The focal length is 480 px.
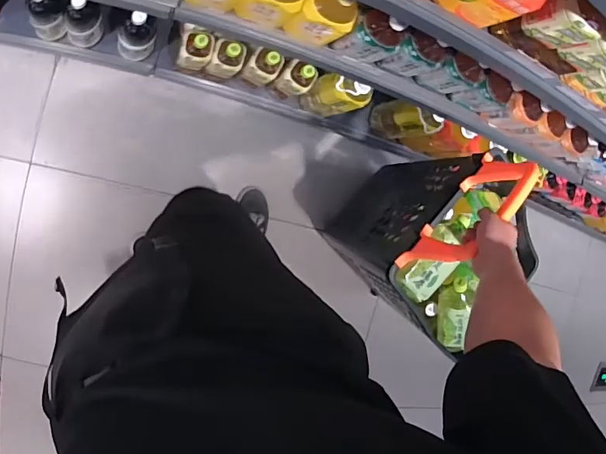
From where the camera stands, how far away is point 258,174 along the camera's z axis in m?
1.447

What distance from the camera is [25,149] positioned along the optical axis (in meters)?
1.191

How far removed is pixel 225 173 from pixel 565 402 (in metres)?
1.221

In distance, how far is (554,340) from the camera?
1.370ft

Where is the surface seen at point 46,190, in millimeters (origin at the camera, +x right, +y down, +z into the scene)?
(-733, -109, 1227)

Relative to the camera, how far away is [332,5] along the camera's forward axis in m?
0.781

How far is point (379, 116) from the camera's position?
140.8 cm

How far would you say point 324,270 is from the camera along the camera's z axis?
6.048ft

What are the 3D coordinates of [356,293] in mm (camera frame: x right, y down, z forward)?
(203, 249, 1769)

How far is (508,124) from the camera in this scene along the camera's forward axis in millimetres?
1040

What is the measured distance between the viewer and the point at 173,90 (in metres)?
1.285

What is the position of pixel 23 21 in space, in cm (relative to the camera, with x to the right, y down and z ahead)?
(-73.3, -56.3, 102.8)

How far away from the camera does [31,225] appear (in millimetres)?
1224
